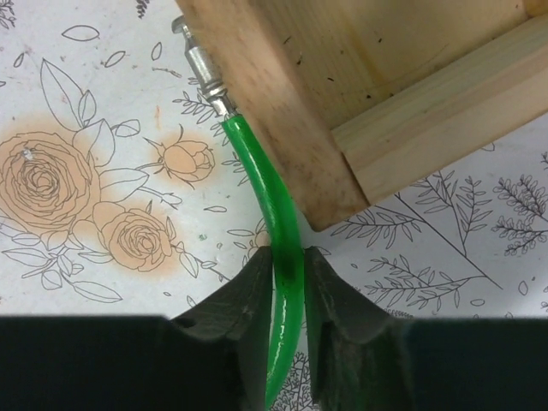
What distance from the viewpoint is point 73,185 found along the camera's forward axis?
0.477 feet

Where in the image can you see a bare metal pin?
(201,64)

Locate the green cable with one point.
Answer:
(266, 171)

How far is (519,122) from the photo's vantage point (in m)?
0.084

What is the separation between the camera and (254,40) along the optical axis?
8.0 cm

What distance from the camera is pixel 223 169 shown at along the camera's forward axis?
14.3 centimetres

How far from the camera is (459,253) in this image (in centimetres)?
15.2

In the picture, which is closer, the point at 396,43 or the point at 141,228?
the point at 396,43

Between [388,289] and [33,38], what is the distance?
0.538ft

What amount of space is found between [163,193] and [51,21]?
0.069m

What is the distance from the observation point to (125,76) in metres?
0.134

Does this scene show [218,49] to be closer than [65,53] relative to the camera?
Yes

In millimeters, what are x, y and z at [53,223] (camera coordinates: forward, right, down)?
(150, -87, 7)

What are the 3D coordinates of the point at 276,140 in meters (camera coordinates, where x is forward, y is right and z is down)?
(0.086, 0.001, -0.015)

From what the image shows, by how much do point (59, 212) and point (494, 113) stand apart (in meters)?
0.152

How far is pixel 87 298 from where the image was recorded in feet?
0.521

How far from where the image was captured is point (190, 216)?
14.8cm

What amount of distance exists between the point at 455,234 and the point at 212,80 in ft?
0.368

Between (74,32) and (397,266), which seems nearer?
(74,32)
